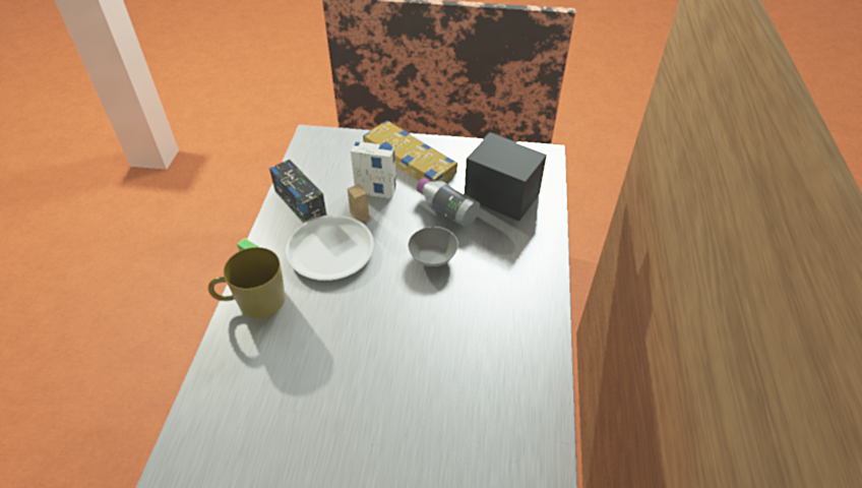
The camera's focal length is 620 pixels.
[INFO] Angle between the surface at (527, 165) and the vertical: 90°
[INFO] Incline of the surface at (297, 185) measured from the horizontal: 0°
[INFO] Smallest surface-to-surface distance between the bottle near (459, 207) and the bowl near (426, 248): 3.7 centimeters
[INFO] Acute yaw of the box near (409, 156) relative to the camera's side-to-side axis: 43°
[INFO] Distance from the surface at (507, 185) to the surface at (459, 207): 9.4 centimeters
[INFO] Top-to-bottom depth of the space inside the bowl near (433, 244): 2.7 centimeters
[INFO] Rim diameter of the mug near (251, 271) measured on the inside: 8.5 centimeters
